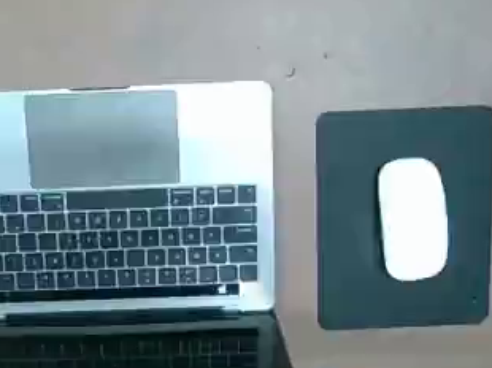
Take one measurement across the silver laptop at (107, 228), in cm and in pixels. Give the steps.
Actual size ≈ 20.5 cm
Edge pixels: (101, 91), (111, 311)
Apparent size = √((111 − 101)² + (311 − 91)²) = 220 px
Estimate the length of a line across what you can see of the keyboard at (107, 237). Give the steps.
Actual size ≈ 10.2 cm
Edge pixels: (106, 191), (110, 298)
Apparent size = √((110 − 106)² + (298 − 191)²) = 107 px
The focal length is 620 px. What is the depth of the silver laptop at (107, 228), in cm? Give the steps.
Distance from the camera = focal length × actual size / apparent size = 620 × 20.5 / 220 = 57.8 cm
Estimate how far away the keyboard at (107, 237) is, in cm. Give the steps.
Distance from the camera = focal length × actual size / apparent size = 620 × 10.2 / 107 = 59.1 cm
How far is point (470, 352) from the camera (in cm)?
59.1
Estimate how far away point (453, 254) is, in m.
0.575
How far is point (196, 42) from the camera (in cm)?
54.4
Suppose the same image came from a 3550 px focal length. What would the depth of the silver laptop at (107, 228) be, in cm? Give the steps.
Distance from the camera = focal length × actual size / apparent size = 3550 × 20.5 / 220 = 330.8 cm
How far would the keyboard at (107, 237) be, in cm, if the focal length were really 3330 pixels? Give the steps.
Distance from the camera = focal length × actual size / apparent size = 3330 × 10.2 / 107 = 317.4 cm
